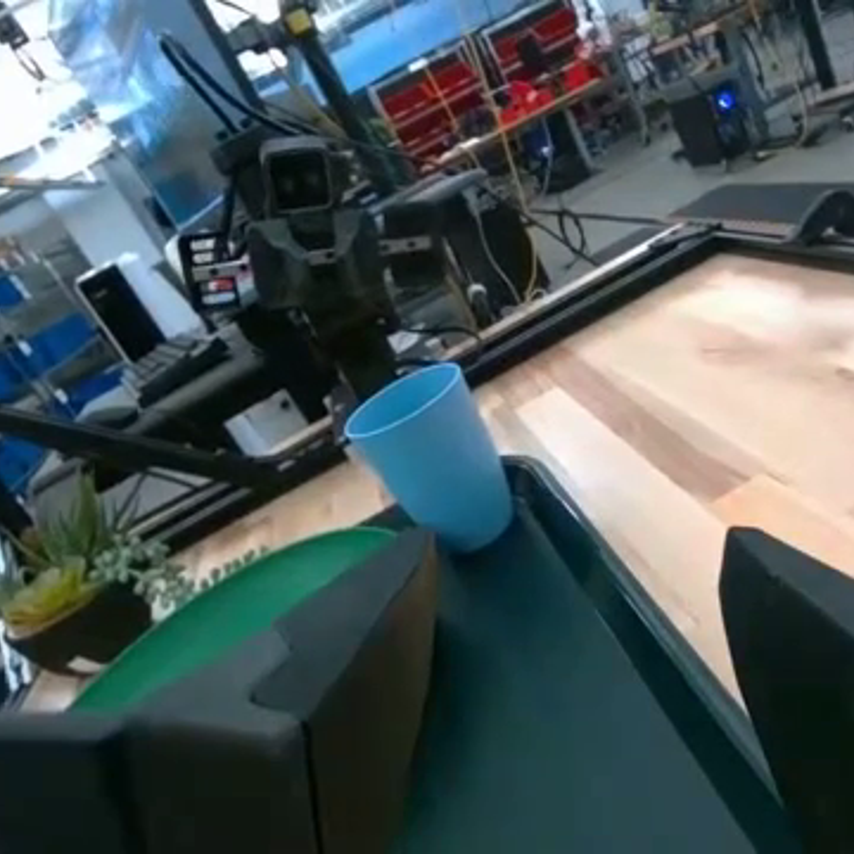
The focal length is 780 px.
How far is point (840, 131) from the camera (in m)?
4.024
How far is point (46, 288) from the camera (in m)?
4.537
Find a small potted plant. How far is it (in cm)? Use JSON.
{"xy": [74, 596], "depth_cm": 56.7}
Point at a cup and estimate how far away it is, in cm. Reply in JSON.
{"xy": [416, 430], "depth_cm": 43.4}
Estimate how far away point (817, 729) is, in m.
0.081
